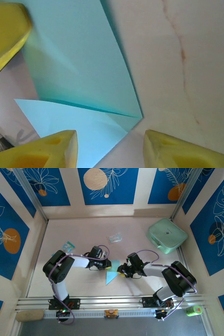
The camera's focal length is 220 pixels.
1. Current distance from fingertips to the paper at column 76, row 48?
43 mm
